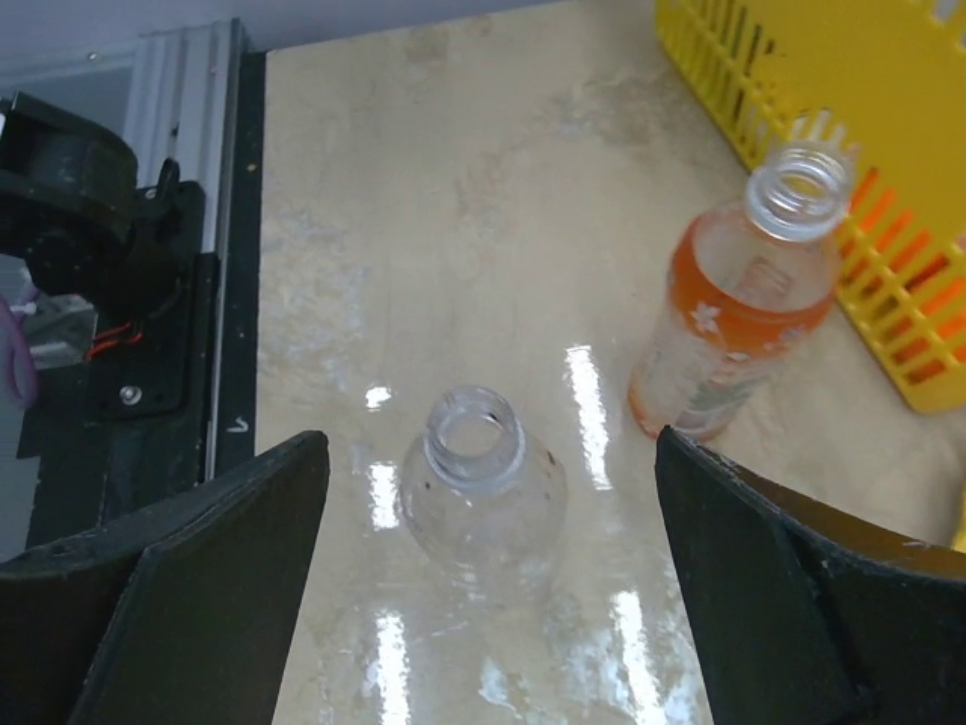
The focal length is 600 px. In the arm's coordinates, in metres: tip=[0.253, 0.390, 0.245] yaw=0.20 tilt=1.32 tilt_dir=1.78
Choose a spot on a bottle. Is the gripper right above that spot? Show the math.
Bottle: at (752, 272)
Going straight down, the gripper lands at: (497, 476)
Gap right in the picture ≈ 0.091 m
Gap up in the picture ≈ 0.073 m
Picture right, in the arm's axes = (cos(yaw), sin(yaw)) = (cos(0.20), sin(0.20)) = (0.980, 0.199)
Picture up, in the arm's axes = (-sin(yaw), cos(yaw)) = (-0.199, 0.980)
Move = gap right · picture right + gap up · picture up = 0.091 · (0.980, 0.199) + 0.073 · (-0.199, 0.980) = (0.075, 0.090) m
Target = tip + move = (0.253, 0.390) + (0.075, 0.090) = (0.328, 0.480) m
Distance to move = √(0.075² + 0.090²) = 0.117 m
Lined up (within 0.02 m)? 0.117 ≥ 0.02, so no
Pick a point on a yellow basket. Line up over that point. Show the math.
Yellow basket: at (867, 74)
Going straight down, the gripper lands at: (497, 476)
Gap right in the picture ≈ 0.184 m
Gap up in the picture ≈ 0.211 m
Picture right, in the arm's axes = (cos(yaw), sin(yaw)) = (cos(0.20), sin(0.20)) = (0.980, 0.199)
Picture up, in the arm's axes = (-sin(yaw), cos(yaw)) = (-0.199, 0.980)
Move = gap right · picture right + gap up · picture up = 0.184 · (0.980, 0.199) + 0.211 · (-0.199, 0.980) = (0.138, 0.243) m
Target = tip + move = (0.253, 0.390) + (0.138, 0.243) = (0.391, 0.633) m
Distance to move = √(0.138² + 0.243²) = 0.279 m
Lined up already (within 0.02 m)? 0.279 ≥ 0.02, so no
